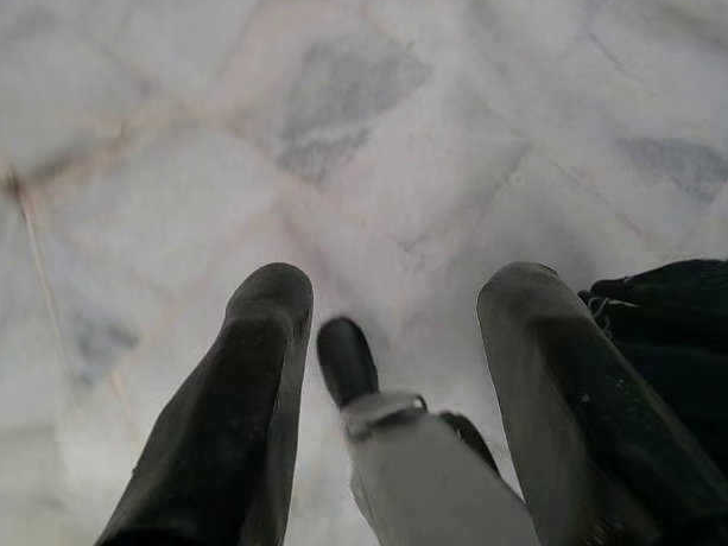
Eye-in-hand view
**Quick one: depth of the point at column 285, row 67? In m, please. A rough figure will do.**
0.62 m

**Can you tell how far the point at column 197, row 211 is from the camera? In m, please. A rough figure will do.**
0.62 m

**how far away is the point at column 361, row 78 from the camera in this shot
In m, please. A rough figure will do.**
0.63 m

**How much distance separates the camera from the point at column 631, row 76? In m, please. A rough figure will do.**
0.68 m

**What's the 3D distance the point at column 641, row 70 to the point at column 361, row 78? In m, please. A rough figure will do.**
0.41 m

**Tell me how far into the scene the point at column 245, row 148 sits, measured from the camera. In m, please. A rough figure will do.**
0.62 m

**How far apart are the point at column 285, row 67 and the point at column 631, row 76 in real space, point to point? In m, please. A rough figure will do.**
0.49 m

